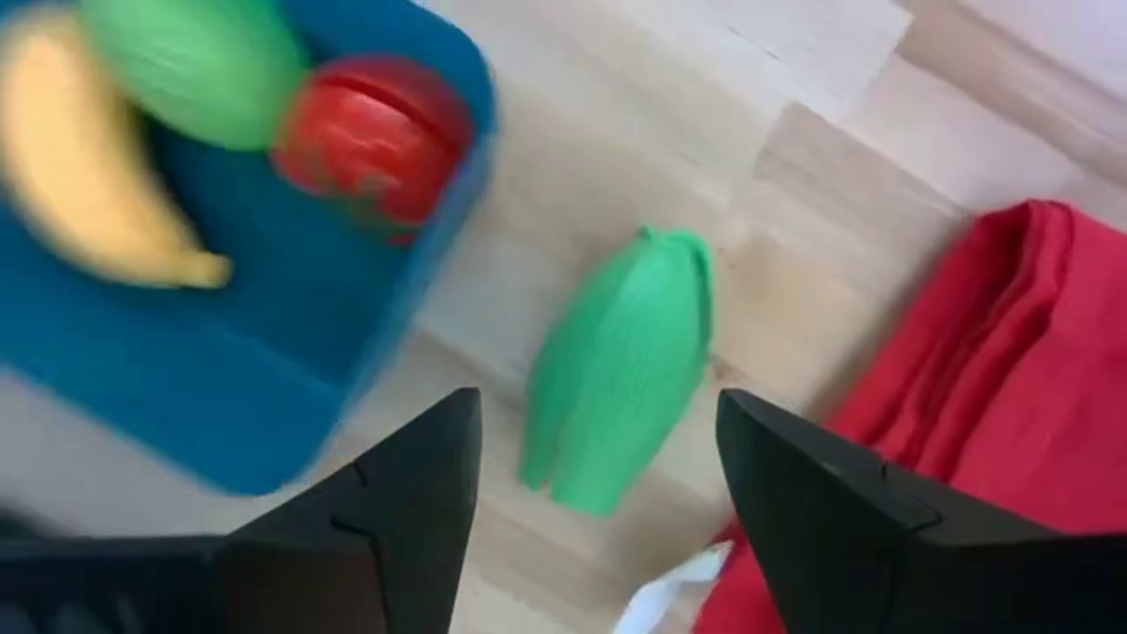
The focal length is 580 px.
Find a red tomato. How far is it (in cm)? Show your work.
Pixel: (377, 140)
Edge pixels: (348, 200), (410, 61)
Size in the image = sqrt((410 - 348)^2 + (200 - 61)^2) = 152 px
Actual size: about 4.3 cm
Distance = focal length * actual size / size in the image = 580 * 4.3 / 152 = 16.4 cm
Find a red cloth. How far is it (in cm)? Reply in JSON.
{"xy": [988, 402], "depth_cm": 20.3}
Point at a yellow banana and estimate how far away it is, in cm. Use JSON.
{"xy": [99, 212], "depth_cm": 17.5}
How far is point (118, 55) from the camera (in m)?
0.163
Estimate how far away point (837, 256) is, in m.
0.213
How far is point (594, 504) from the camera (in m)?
0.188
